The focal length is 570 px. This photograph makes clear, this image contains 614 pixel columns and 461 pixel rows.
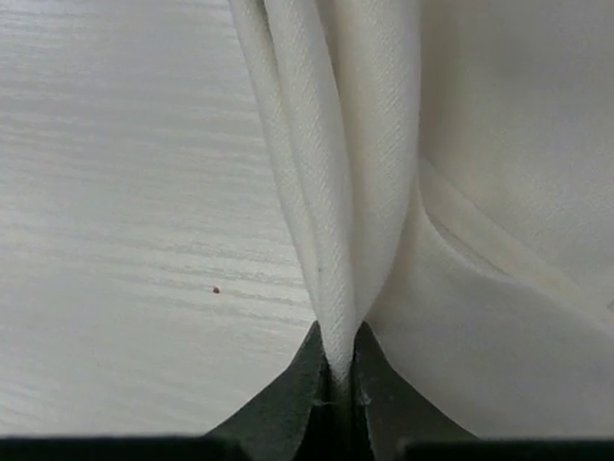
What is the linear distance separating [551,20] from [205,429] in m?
0.149

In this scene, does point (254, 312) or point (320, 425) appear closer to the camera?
point (320, 425)

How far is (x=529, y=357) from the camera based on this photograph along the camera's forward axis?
0.466 ft

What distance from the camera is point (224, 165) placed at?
167mm

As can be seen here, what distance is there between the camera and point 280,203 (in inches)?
6.40

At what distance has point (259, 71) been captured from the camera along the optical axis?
157 millimetres

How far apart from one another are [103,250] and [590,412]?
0.483ft

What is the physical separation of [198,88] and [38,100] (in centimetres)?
5.3

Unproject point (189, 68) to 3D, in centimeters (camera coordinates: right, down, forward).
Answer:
(-3.4, -4.7, 16.9)

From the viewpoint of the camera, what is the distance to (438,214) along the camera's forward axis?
14.8 cm

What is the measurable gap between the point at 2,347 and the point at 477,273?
15.3cm

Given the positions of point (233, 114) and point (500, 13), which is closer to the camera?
point (500, 13)

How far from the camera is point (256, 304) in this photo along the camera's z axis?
6.51 inches

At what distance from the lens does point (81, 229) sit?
179 mm

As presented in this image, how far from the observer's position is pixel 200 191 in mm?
169

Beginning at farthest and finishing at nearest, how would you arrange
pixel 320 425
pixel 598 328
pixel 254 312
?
pixel 254 312, pixel 598 328, pixel 320 425

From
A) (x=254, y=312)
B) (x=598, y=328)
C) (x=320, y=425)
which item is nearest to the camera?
(x=320, y=425)

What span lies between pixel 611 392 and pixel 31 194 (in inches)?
7.05

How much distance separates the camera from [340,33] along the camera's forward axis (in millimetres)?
139

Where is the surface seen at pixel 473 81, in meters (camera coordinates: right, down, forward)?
(0.044, -0.039, 0.147)

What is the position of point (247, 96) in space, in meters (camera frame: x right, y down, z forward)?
(-0.017, -0.038, 0.165)

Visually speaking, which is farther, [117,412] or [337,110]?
[117,412]

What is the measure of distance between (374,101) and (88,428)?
135 mm
